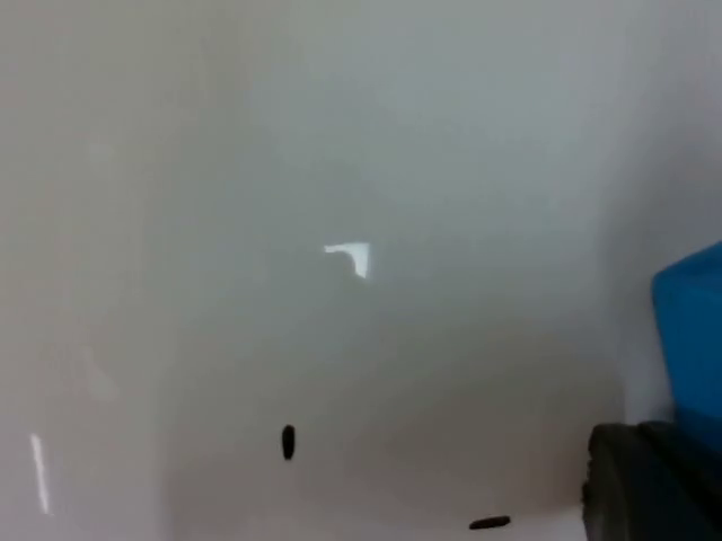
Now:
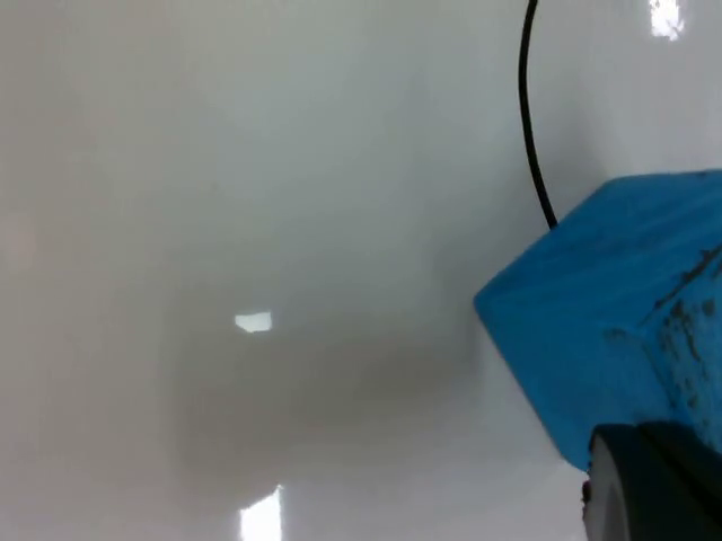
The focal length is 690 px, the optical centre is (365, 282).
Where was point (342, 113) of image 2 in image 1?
out of view
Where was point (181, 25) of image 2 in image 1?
out of view
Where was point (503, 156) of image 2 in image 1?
out of view
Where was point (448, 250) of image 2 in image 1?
out of view
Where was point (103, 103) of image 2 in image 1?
out of view
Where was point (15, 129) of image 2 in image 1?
out of view
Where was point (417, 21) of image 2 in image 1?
out of view
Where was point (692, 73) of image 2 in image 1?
out of view
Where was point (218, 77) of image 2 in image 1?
out of view
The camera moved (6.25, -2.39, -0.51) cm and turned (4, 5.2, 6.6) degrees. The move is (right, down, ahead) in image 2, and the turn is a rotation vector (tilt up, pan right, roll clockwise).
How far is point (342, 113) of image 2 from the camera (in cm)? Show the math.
Match in image 1: out of view, so can't triangulate
Depth ~ 14.8 cm
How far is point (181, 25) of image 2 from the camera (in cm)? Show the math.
Match in image 1: out of view, so can't triangulate
Depth ~ 13.2 cm
